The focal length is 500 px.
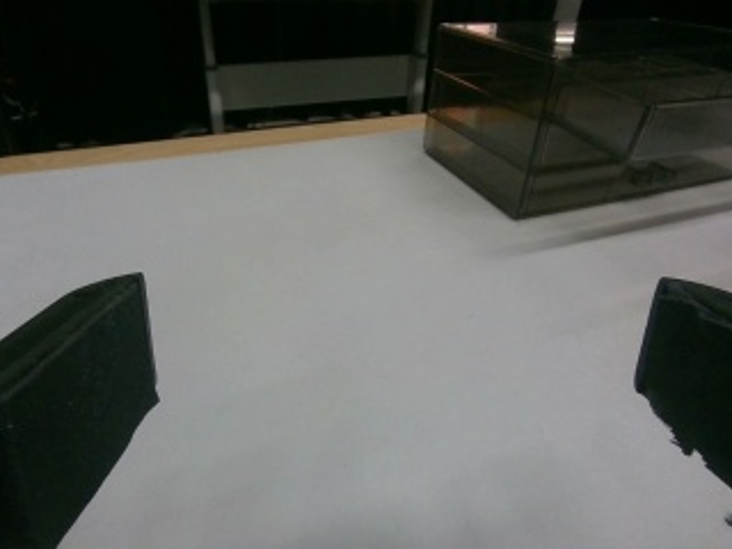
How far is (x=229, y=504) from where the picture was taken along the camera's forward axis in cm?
17.0

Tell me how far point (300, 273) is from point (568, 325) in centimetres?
14.6

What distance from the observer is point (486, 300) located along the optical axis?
27.2 cm

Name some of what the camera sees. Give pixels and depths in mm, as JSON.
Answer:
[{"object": "box", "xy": [605, 104], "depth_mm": 278}]

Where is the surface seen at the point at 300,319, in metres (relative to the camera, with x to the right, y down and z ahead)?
(-0.033, 0.023, 0.252)

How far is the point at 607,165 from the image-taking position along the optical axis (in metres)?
0.351

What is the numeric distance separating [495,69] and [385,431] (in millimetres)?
249

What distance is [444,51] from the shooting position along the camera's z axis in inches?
14.53

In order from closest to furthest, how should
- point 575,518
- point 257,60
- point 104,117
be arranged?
point 575,518 → point 104,117 → point 257,60

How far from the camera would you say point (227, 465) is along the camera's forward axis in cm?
18.2

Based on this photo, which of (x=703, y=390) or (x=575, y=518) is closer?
(x=703, y=390)

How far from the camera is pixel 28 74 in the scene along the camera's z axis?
1.348 m

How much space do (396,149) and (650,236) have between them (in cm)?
21.1

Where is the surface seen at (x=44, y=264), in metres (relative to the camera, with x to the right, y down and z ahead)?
(-0.187, -0.006, 0.279)

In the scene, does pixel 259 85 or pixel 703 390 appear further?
pixel 259 85

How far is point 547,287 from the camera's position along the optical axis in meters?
0.286

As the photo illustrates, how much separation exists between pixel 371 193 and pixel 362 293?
12.2 cm

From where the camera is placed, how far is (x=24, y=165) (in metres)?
0.431
